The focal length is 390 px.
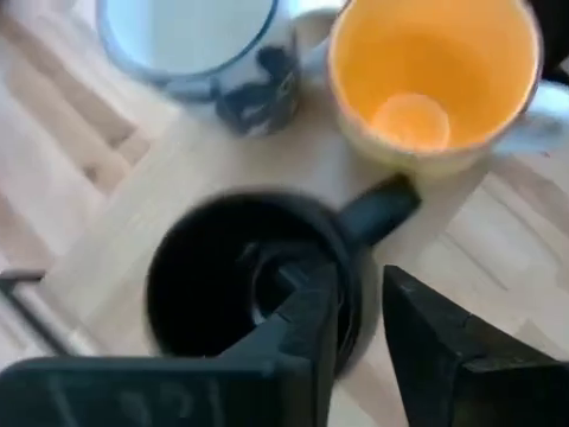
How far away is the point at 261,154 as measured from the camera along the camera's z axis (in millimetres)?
279

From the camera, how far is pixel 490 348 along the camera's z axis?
58mm

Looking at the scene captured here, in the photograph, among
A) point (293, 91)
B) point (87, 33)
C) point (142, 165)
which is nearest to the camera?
point (293, 91)

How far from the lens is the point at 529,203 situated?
35.1 centimetres

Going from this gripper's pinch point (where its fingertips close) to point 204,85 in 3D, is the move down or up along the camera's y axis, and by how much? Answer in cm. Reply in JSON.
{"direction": "up", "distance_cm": 7.3}

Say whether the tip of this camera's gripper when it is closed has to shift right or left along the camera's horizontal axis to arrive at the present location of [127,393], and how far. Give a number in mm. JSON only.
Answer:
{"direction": "left", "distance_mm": 37}

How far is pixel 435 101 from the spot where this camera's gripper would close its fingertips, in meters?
0.119

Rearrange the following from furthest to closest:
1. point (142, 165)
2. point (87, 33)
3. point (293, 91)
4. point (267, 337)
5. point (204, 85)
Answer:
point (87, 33) > point (142, 165) > point (293, 91) > point (204, 85) > point (267, 337)

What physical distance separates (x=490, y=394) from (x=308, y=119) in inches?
9.69

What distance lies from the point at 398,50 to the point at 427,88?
23 millimetres

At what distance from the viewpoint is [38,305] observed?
0.284m

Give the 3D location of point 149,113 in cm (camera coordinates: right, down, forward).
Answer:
(-15.6, -11.8, 47.2)

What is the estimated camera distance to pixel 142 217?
0.954 ft

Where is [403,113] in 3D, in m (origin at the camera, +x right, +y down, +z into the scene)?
(0.059, -0.050, 0.187)

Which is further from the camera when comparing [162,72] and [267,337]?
[162,72]

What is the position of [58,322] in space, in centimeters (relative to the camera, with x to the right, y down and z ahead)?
(-15.7, 7.6, 28.6)

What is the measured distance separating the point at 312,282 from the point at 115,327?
23.9 centimetres

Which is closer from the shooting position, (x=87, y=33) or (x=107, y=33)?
(x=107, y=33)

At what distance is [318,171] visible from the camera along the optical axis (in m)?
0.268

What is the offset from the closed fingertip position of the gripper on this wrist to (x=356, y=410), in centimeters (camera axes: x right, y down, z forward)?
(3.9, 14.9, 21.5)

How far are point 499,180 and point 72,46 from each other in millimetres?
530

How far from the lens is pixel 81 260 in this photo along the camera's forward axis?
0.975ft

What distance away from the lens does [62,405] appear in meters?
0.038

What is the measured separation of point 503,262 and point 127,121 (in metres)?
0.440

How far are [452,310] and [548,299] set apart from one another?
1.102 ft

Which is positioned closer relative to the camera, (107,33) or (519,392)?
(519,392)

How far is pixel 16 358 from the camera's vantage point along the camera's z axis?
0.481m
